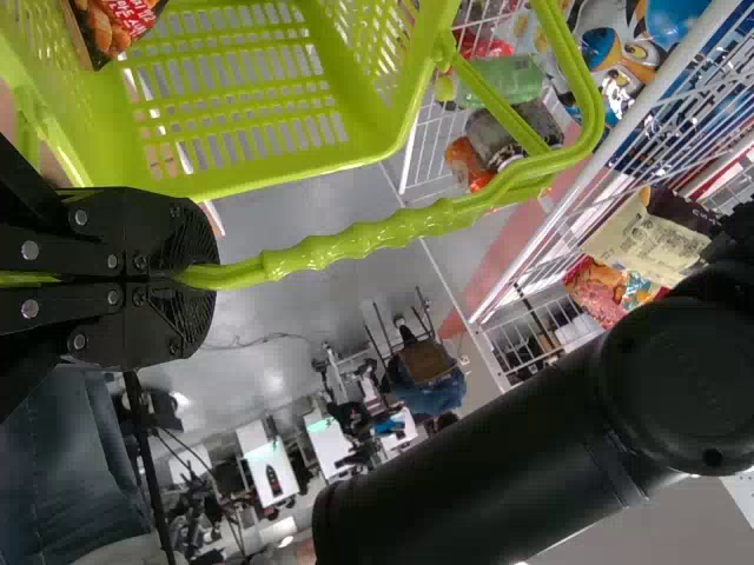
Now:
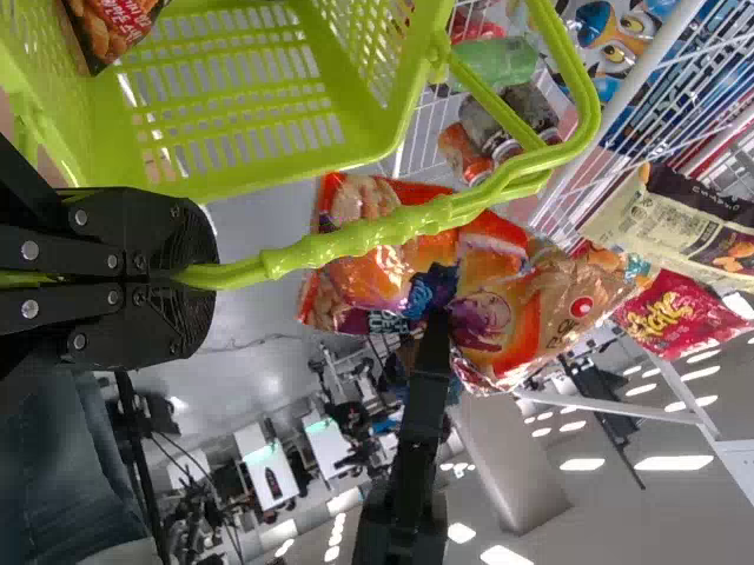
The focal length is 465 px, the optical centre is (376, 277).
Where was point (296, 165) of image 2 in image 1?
moved
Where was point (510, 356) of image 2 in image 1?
moved
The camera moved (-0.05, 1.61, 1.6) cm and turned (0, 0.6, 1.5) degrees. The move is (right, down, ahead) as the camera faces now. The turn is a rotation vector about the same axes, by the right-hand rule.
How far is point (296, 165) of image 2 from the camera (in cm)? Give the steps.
In image 1: it moved, so can't triangulate
Depth ≈ 35.7 cm
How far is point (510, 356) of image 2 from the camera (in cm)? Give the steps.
In image 1: it moved, so can't triangulate
Depth ≈ 31.2 cm
